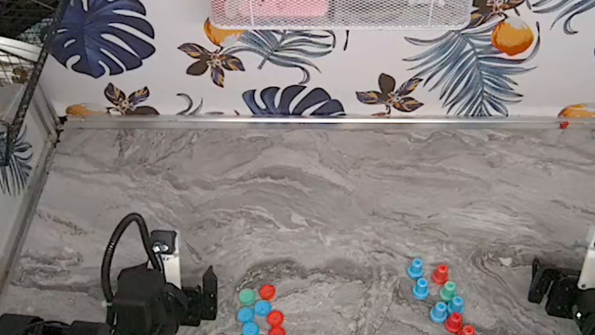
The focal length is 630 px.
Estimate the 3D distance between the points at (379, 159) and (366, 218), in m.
0.14
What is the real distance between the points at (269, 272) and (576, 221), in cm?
54.5
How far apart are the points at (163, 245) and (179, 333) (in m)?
0.19
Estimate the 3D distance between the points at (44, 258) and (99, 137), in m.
0.28
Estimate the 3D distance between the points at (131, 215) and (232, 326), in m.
0.31
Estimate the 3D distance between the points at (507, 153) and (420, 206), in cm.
21.7
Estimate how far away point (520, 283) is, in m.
1.01
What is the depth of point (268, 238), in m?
1.07
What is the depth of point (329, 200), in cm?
112.4
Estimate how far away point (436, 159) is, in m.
1.18
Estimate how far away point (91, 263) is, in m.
1.05
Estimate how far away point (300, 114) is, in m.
1.28
